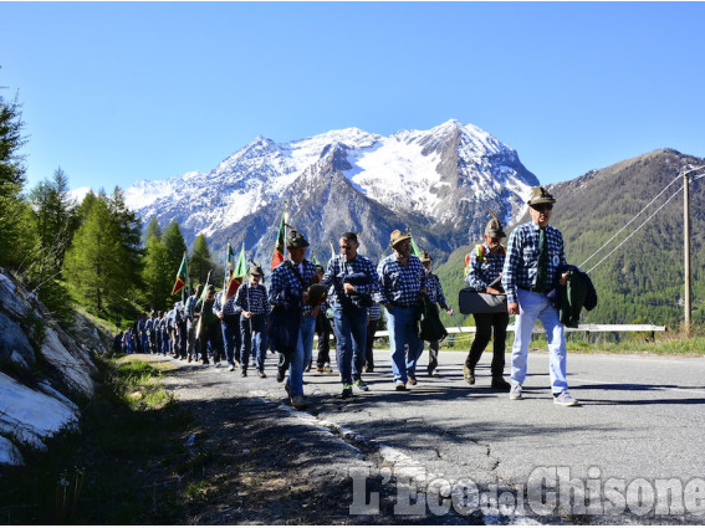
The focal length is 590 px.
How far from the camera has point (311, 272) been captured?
24.3 feet

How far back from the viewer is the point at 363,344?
26.8ft

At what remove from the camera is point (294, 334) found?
23.4ft

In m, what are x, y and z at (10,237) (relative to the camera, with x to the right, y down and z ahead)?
(-5.78, -0.44, 10.12)

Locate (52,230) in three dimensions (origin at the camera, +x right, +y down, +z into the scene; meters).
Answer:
(-27.13, -3.04, 54.15)

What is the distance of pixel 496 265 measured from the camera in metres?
8.17

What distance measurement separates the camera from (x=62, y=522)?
147 inches

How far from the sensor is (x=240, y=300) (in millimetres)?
12761

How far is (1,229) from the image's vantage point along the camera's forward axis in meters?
9.65

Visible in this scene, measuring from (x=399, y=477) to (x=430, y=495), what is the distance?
1.27 feet

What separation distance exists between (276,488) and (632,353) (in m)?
12.7

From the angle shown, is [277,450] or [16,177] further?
[16,177]

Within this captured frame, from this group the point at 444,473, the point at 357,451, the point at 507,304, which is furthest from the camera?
the point at 507,304

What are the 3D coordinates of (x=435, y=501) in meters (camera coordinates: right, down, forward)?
(0.46, 1.31, 3.24)

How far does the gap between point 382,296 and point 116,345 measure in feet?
112

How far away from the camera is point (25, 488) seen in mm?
4082

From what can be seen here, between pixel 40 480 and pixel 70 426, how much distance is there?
209 centimetres

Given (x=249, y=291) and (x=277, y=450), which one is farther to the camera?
(x=249, y=291)

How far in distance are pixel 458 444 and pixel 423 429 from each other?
691 millimetres

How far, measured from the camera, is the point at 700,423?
4.90 meters

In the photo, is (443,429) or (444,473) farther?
(443,429)

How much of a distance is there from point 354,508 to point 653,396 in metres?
4.66

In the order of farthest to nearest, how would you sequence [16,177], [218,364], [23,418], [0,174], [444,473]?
1. [218,364]
2. [16,177]
3. [0,174]
4. [23,418]
5. [444,473]
